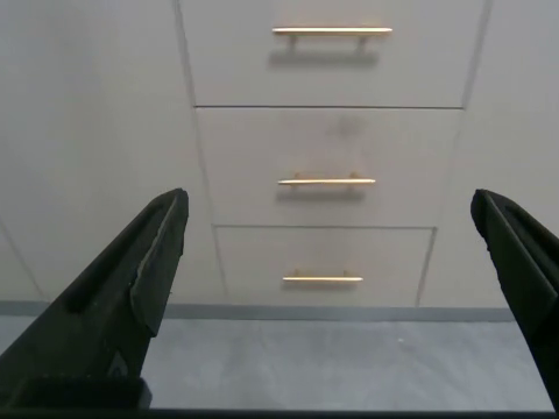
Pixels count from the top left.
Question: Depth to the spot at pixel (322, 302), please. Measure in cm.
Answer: The spot at pixel (322, 302) sits about 82.8 cm away.

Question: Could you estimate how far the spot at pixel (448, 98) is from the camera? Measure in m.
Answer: It's roughly 0.527 m from the lens.

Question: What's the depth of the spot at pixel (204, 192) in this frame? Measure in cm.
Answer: Approximately 65.8 cm.

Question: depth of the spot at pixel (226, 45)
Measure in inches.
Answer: 20.0 in from the camera.

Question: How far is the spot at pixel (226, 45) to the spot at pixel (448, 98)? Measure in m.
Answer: It's about 0.318 m.

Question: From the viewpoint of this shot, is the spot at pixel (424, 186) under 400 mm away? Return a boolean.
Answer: False

